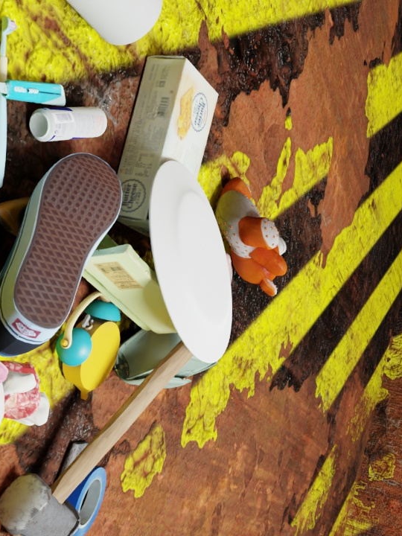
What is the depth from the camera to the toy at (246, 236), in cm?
108.0
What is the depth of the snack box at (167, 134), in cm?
85.7
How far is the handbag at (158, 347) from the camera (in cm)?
90.9
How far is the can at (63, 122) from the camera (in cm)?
70.5
